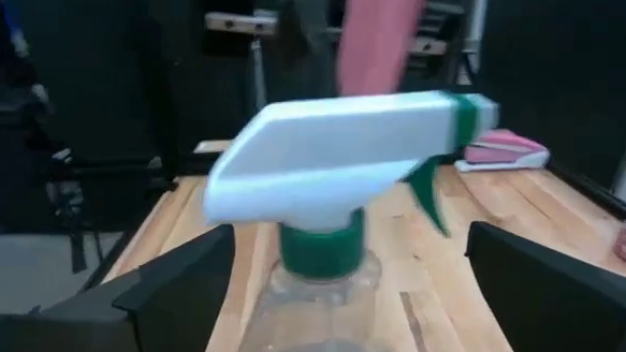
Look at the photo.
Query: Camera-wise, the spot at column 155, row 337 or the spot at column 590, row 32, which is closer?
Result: spot at column 155, row 337
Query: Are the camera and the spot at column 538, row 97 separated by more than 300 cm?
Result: nope
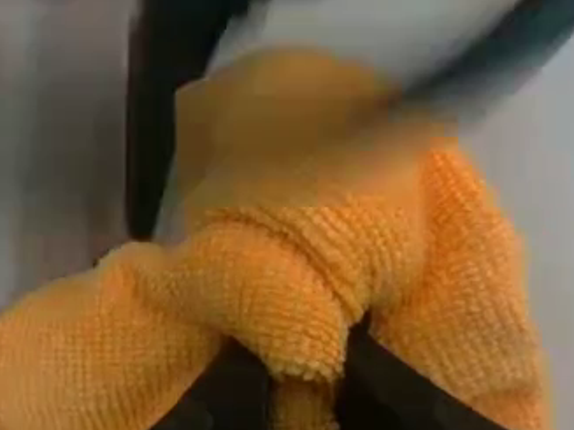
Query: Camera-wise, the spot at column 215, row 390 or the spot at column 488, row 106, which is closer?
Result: spot at column 215, row 390
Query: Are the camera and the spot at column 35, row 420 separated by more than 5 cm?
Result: yep
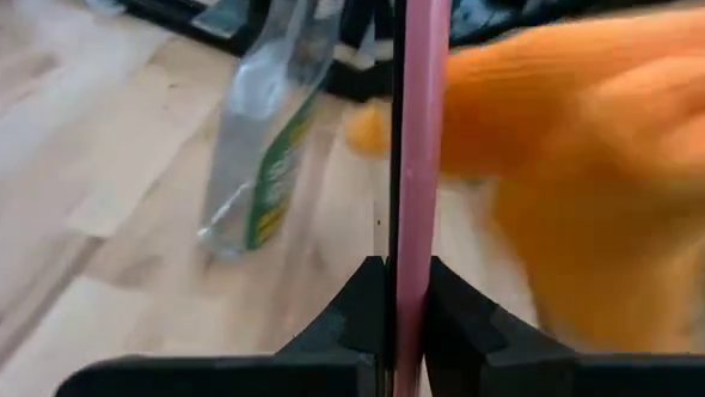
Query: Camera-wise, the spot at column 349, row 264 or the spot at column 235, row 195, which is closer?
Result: spot at column 235, row 195
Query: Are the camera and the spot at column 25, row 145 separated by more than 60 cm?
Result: nope
